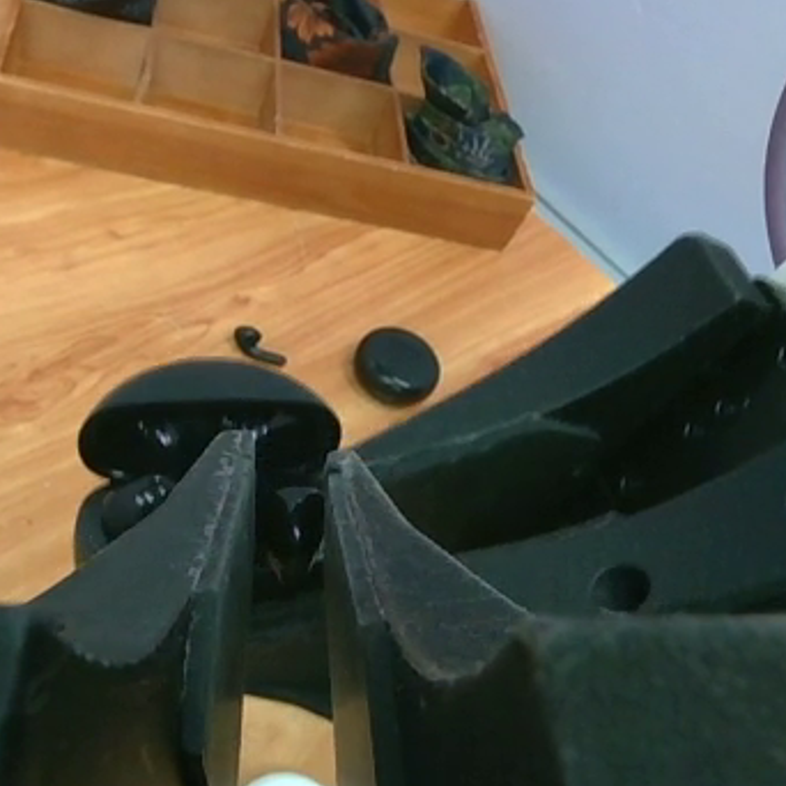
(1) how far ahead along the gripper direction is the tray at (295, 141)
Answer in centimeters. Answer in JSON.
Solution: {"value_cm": 37}
